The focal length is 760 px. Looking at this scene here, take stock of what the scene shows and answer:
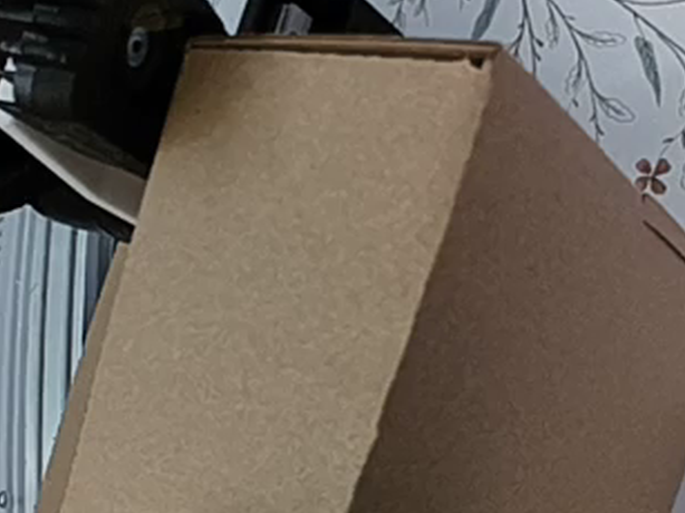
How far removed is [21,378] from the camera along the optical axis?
17.36 inches

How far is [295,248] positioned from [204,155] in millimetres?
22

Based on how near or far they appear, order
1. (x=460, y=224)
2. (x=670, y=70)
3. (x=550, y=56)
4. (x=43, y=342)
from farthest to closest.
(x=43, y=342) → (x=550, y=56) → (x=670, y=70) → (x=460, y=224)

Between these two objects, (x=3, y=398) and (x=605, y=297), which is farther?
(x=3, y=398)

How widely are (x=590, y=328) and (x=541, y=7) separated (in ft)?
0.618

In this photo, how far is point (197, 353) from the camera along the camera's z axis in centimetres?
13.0

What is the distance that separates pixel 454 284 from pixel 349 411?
24mm

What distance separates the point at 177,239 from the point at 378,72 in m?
0.045

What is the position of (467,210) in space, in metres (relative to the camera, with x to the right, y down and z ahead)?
(0.018, -0.007, 0.111)

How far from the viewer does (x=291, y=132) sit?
12.0cm

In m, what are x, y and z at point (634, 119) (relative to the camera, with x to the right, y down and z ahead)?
(0.106, -0.048, 0.258)

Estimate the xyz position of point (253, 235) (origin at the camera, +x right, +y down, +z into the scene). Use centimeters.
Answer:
(-1.5, -0.3, 12.6)

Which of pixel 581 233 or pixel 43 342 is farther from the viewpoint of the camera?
pixel 43 342

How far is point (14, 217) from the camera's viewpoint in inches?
19.27

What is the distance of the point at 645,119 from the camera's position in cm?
25.5

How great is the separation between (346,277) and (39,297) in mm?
381

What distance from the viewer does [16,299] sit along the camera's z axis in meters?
0.462

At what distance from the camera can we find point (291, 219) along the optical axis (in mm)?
124

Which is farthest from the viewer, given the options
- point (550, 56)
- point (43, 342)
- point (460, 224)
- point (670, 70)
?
point (43, 342)

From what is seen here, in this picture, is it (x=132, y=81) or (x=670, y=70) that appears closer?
(x=132, y=81)

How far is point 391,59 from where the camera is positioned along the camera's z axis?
11.6 centimetres

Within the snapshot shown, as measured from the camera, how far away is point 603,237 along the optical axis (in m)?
0.142

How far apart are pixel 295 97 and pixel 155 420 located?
0.062 meters
